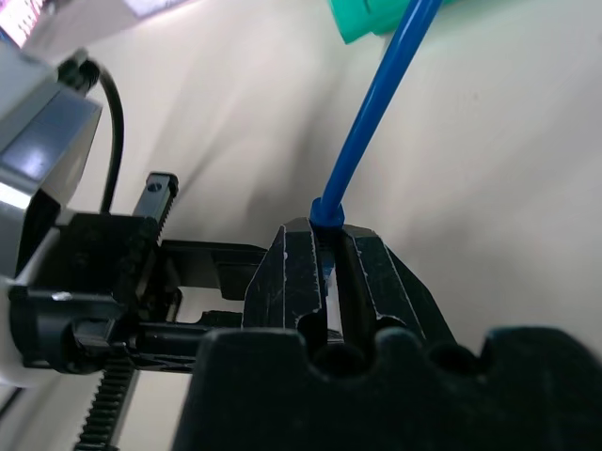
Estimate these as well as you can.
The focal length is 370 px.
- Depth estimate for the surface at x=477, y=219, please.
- 14.0 cm
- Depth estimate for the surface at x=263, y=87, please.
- 23.6 cm
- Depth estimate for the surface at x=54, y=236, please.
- 10.7 cm
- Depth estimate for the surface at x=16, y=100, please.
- 8.0 cm
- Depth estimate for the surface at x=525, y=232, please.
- 13.0 cm
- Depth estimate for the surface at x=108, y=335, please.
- 10.4 cm
